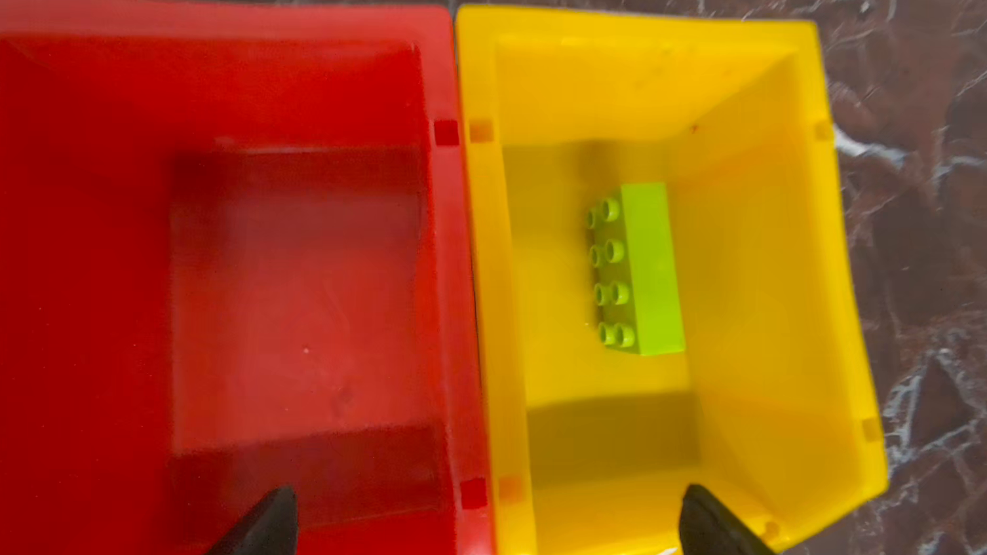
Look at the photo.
### Would taping a card over the left half of the image leave the red container located at (208, 318) mostly uncovered?
no

### Would you be wrong to say the red container located at (208, 318) is in neither the centre nor the left of the picture?
yes

